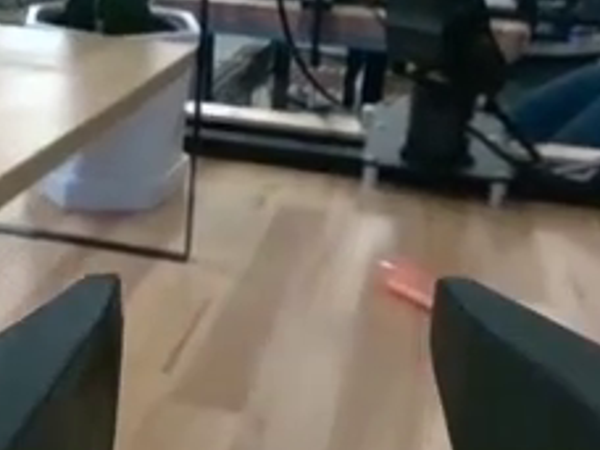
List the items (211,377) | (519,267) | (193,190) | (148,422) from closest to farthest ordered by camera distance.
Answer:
(148,422)
(211,377)
(519,267)
(193,190)

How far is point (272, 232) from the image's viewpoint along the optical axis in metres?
0.625

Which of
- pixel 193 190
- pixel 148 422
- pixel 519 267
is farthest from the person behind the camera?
pixel 193 190

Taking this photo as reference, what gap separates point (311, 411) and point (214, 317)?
0.334ft

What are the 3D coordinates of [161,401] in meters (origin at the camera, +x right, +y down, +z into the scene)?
(-0.069, 0.086, 0.420)

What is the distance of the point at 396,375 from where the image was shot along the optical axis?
467 mm

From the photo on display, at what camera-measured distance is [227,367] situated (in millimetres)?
454

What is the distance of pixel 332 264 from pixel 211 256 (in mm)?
82

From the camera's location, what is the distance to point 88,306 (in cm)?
9.2

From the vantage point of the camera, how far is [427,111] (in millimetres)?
739

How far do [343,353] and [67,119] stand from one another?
0.214 meters

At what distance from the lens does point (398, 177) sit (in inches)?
29.23

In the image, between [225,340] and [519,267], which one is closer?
[225,340]

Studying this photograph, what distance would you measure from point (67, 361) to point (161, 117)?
55.9 centimetres

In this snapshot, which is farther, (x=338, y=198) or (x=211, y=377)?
(x=338, y=198)

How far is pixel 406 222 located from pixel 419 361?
206 mm

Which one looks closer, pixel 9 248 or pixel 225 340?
pixel 225 340

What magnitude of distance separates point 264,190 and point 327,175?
0.074 metres

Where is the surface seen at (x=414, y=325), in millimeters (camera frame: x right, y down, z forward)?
(66, 58, 519)

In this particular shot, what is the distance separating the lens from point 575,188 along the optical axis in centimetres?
73.5

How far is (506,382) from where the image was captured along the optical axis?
8.9 centimetres

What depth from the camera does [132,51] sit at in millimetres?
475

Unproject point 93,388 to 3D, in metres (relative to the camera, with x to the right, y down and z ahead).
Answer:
(-0.021, 0.016, 0.084)
